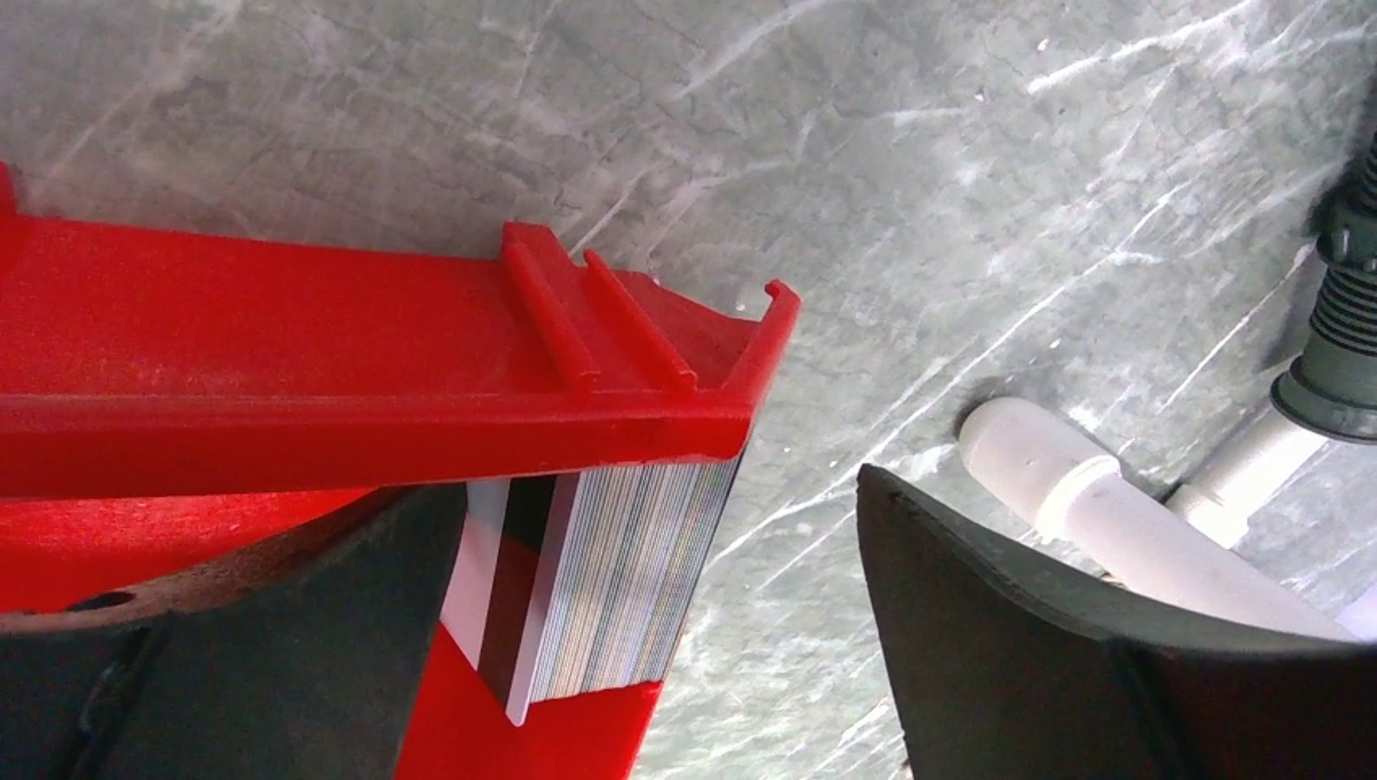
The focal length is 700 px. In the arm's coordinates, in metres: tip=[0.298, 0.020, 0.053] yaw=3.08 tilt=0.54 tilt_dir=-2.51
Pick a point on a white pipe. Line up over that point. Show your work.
White pipe: at (1249, 467)
Going straight down, the gripper lands at: (657, 476)
Error right in the image ~ 0.321 m
Error up in the image ~ -0.115 m
Image right, in the arm's axes = (cos(yaw), sin(yaw)) = (cos(3.08), sin(3.08)) = (-0.998, 0.062)
Image up, in the arm's axes = (-sin(yaw), cos(yaw)) = (-0.062, -0.998)
Move = error right * image right + error up * image up = 0.321 * (-0.998, 0.062) + (-0.115) * (-0.062, -0.998) = (-0.313, 0.135) m
Target = tip + move = (0.298, 0.020) + (-0.313, 0.135) = (-0.015, 0.155) m
Length of the move = sqrt((-0.313)**2 + 0.135**2) = 0.341 m
Already lined up (within 0.02 m)? 0.341 >= 0.02, so no
